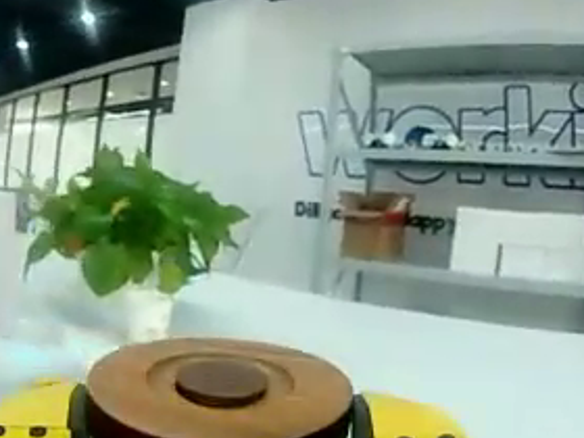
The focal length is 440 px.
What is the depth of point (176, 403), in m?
0.096
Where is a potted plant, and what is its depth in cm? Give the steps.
Position in the image: (142, 230)
Edges: (89, 287), (164, 174)
Apparent size = sqrt((164 - 89)^2 + (287 - 174)^2) = 136 px
Actual size ≈ 21.4 cm
Distance from the camera = focal length * actual size / apparent size = 440 * 21.4 / 136 = 69.2 cm
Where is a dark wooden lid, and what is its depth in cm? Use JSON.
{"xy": [215, 430], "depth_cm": 8.5}
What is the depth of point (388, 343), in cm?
71.8
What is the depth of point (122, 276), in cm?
64.5
